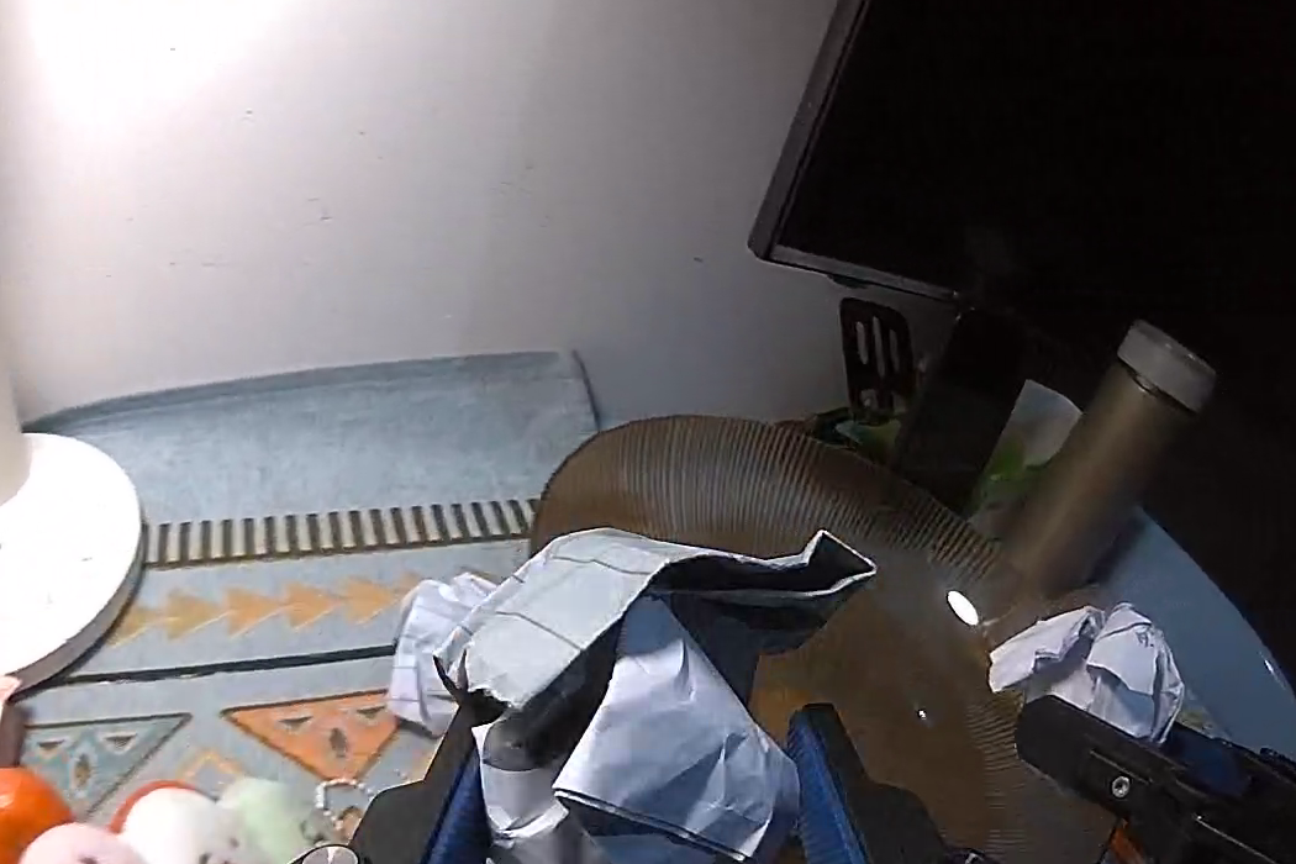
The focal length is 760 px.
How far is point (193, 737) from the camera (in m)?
0.23
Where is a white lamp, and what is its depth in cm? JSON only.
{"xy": [1, 557], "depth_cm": 23.5}
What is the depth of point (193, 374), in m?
0.34
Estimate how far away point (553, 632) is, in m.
0.11
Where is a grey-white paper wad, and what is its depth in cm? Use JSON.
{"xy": [632, 774], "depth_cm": 10.0}
